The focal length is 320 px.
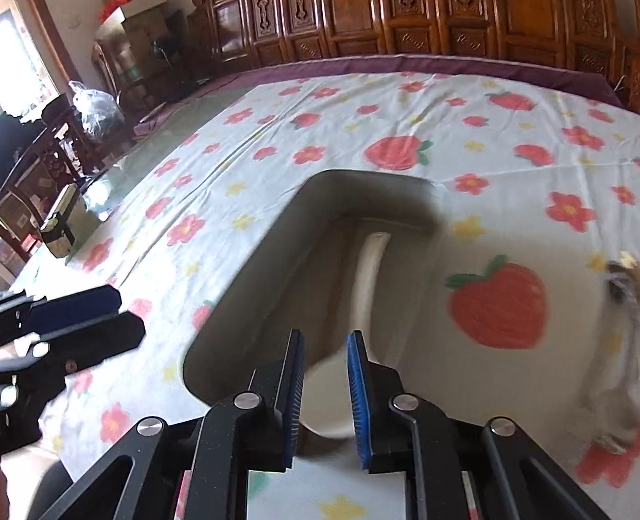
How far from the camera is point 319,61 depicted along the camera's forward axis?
1146mm

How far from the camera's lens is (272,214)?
1.104 feet

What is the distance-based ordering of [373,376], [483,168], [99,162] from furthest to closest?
[99,162]
[483,168]
[373,376]

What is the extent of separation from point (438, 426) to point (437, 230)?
0.204 m

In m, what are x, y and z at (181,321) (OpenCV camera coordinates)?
(-0.129, 0.057, 0.271)

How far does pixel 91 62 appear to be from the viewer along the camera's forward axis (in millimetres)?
1313

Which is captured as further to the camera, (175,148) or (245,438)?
(175,148)

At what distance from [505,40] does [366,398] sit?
1243 millimetres

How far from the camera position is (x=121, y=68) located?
1.335 meters

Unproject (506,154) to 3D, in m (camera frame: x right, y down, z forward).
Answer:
(0.215, -0.123, 0.307)

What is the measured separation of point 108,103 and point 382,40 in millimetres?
1484

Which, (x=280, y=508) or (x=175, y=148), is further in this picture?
(x=175, y=148)

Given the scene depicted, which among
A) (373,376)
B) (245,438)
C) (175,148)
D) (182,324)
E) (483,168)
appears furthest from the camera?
(175,148)

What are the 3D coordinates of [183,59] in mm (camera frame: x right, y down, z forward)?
(-808, -1177, 1472)

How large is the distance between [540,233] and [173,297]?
35.2 cm

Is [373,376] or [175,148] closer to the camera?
[373,376]

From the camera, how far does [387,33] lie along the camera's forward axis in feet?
3.251

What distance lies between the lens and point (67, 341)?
9.0 centimetres

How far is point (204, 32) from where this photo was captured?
54.65 inches

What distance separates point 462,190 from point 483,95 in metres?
0.268

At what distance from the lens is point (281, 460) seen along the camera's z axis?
65mm

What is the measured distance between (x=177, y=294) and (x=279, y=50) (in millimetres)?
1421

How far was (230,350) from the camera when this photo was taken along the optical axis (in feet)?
0.705
